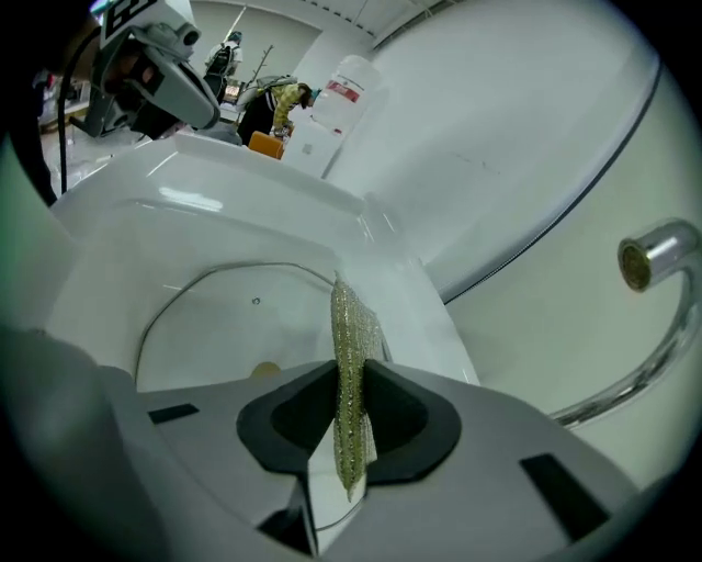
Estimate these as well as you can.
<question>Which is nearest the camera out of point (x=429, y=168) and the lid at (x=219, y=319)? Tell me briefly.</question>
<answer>The lid at (x=219, y=319) is nearer.</answer>
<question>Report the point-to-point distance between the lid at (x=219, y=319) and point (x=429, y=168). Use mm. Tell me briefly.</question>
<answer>Estimated: 459 mm.</answer>
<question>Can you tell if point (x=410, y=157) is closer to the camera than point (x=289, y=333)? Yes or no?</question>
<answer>no</answer>
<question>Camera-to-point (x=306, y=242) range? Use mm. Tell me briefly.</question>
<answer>Roughly 233 mm.</answer>
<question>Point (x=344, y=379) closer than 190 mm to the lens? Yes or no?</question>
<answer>yes</answer>
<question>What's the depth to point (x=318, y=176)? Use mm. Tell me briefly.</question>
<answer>Point (x=318, y=176) sits about 957 mm away.</answer>
